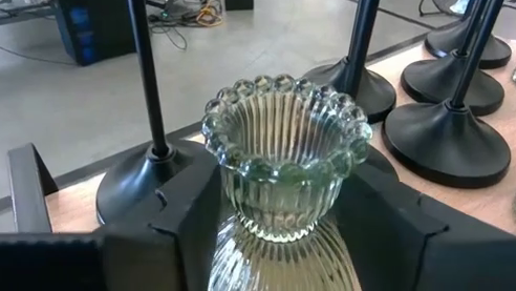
The camera is separated from the beaded top cup at pixel x=286, y=129 by 11.6 cm.
From the image, the width of the beaded top cup at pixel x=286, y=129 is estimated at 4.4 cm.
